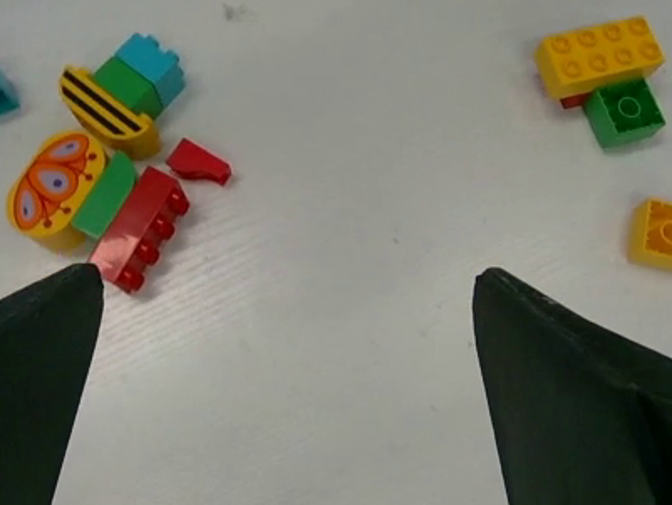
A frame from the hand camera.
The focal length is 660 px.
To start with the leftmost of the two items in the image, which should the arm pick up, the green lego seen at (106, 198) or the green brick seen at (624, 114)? The green lego.
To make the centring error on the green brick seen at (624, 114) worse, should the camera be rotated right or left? Left.
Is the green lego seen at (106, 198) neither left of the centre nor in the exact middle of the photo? No.
